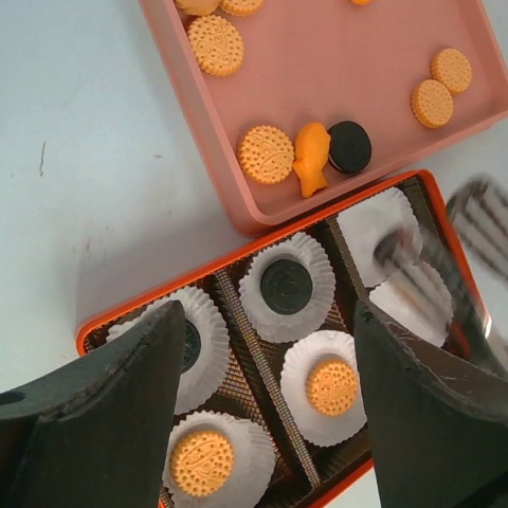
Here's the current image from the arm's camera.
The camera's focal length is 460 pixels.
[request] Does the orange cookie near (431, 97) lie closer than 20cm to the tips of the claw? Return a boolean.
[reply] False
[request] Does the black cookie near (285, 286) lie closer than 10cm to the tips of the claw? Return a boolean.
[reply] False
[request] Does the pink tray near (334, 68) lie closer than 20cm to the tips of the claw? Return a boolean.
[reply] False
